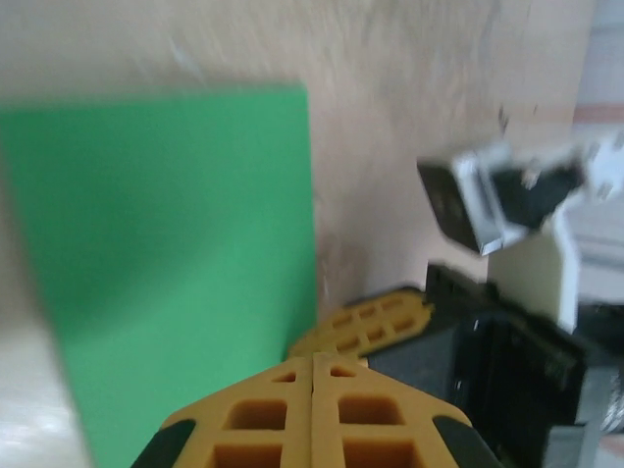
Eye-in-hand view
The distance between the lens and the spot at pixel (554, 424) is 12.2 centimetres.
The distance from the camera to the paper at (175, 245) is 11.5 centimetres.
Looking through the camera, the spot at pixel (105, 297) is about 10.2 centimetres away.
